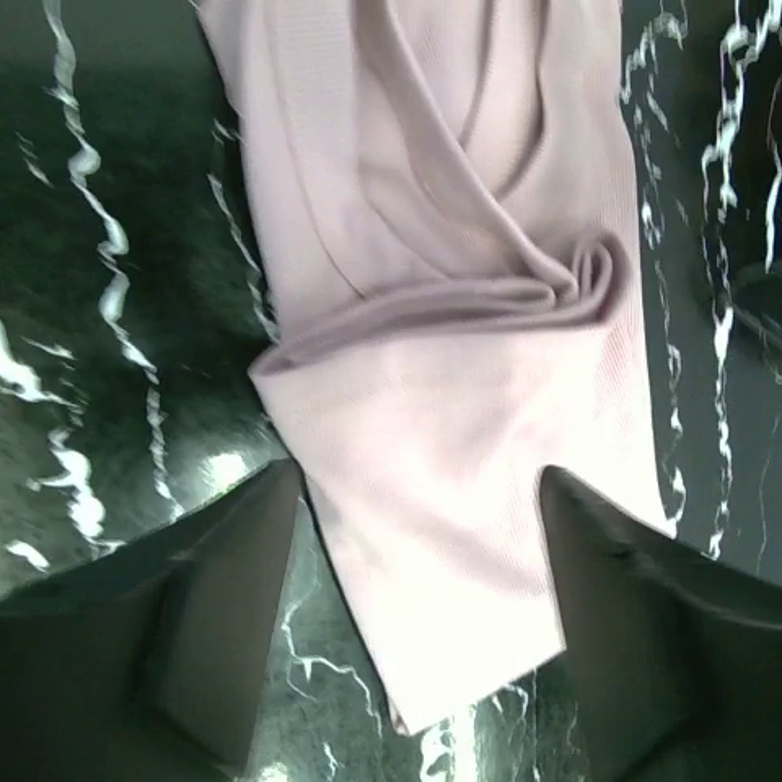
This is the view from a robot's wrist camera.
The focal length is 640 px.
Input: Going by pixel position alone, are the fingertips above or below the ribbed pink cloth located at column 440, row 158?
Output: below
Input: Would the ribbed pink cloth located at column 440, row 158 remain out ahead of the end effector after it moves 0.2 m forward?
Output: no
